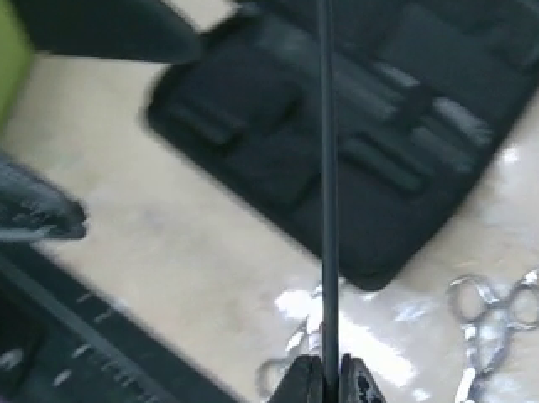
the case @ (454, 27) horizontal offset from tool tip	right: 6.9 cm
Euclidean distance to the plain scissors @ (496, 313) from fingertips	24.6 cm
